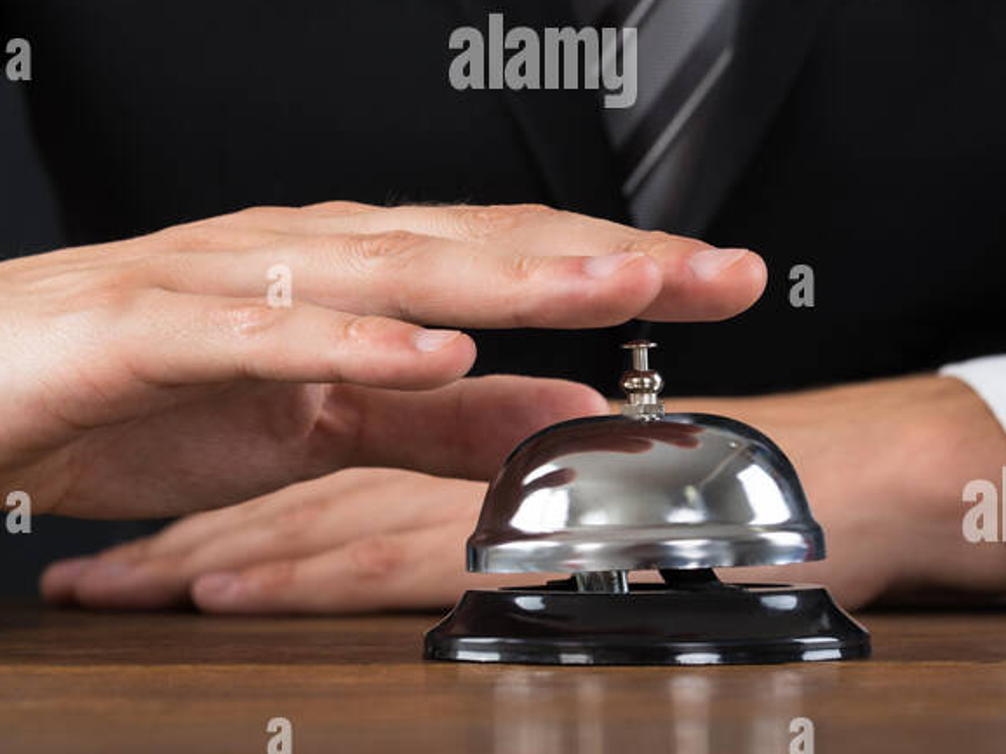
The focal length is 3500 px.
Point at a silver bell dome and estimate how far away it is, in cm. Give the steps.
Position in the image: (646, 495)
Edges: (482, 505), (799, 486)
Size in pixels = √((799 - 482)² + (505 - 486)²) = 318 px
True size ≈ 6.0 cm
Depth = focal length × true size / size in pixels = 3500 × 6.0 / 318 = 66.0 cm
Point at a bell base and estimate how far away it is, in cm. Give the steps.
Position in the image: (648, 627)
Edges: (427, 636), (860, 627)
Size in pixels = √((860 - 427)² + (636 - 627)²) = 433 px
True size ≈ 8.1 cm
Depth = focal length × true size / size in pixels = 3500 × 8.1 / 433 = 65.5 cm
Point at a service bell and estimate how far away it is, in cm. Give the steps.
Position in the image: (643, 525)
Edges: (467, 547), (824, 544)
Size in pixels = √((824 - 467)² + (547 - 544)²) = 357 px
True size ≈ 6.7 cm
Depth = focal length × true size / size in pixels = 3500 × 6.7 / 357 = 65.7 cm
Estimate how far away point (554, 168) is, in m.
1.079
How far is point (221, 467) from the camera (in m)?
0.764
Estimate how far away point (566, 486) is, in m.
0.663
